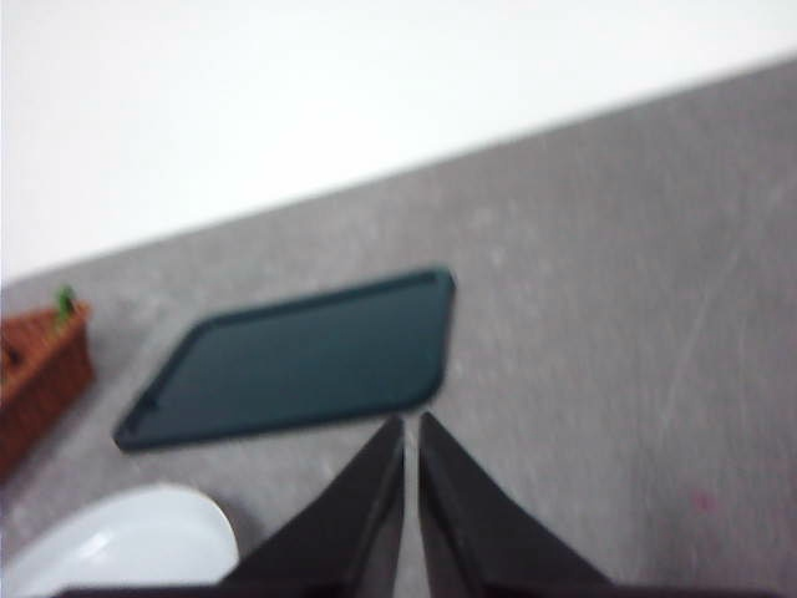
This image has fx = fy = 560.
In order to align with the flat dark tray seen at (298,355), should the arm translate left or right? Left.
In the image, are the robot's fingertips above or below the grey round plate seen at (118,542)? Above.
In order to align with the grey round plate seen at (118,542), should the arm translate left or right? Left.
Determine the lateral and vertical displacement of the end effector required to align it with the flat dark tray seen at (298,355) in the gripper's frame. Left 0.089 meters, then down 0.136 meters.
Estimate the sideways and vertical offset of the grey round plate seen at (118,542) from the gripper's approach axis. Left 0.178 meters, then down 0.193 meters.
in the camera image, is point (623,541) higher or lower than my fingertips Lower.
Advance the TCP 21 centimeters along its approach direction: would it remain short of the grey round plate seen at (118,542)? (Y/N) N.
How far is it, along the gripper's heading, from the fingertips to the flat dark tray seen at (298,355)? Approx. 0.302 meters.
